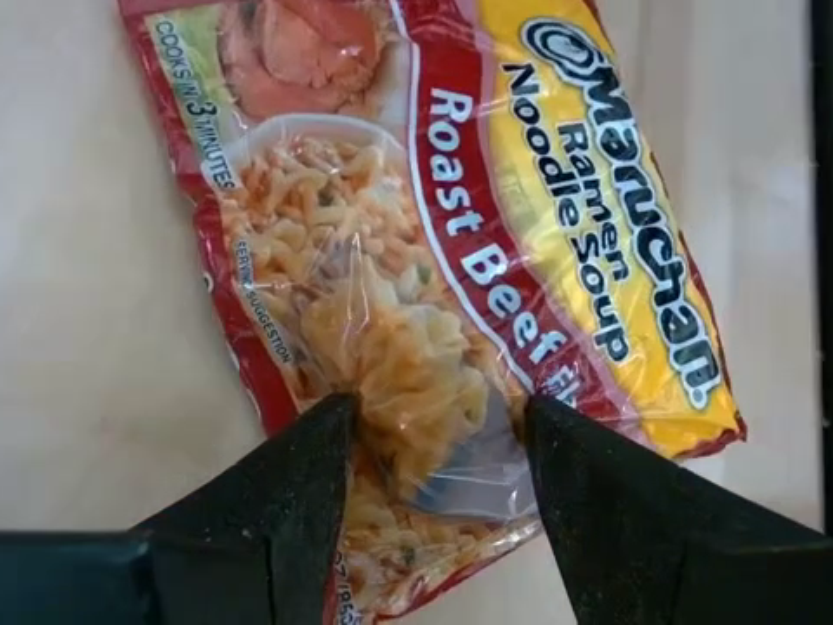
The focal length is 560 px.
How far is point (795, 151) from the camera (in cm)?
19.6
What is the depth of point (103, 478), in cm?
9.5
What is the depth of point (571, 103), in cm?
12.2
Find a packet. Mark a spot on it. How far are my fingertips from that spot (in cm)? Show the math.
Where the fingertips would meet: at (435, 417), depth ≈ 11.0 cm
Packet: at (450, 266), depth ≈ 10.8 cm
Ahead = object depth - fingertip depth = 10.8 - 11.0 = -0.2 cm
Right of the fingertips ≈ 0.3 cm
Down from the fingertips ≈ -2.9 cm
Distance = √(ahead² + right² + down²) = √((-0.2)² + 0.3² + (-2.9)²) = 2.9 cm
